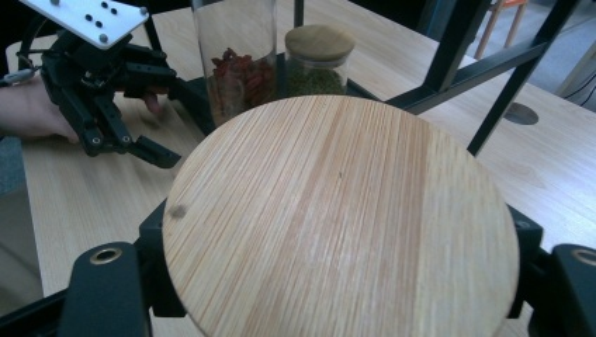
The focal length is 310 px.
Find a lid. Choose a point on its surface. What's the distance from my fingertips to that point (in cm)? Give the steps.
Where the fingertips would meet: at (321, 186), depth ~ 11.2 cm
Lid: at (340, 216), depth ~ 6.7 cm
Ahead = object depth - fingertip depth = 6.7 - 11.2 = -4.5 cm
Right of the fingertips ~ 0.1 cm
Down from the fingertips ~ 0.4 cm
Total distance = sqrt(ahead**2 + right**2 + down**2) = sqrt((-4.5)**2 + 0.1**2 + 0.4**2) = 4.5 cm
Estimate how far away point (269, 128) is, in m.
0.09
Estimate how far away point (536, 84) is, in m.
1.68
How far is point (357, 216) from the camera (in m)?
0.07
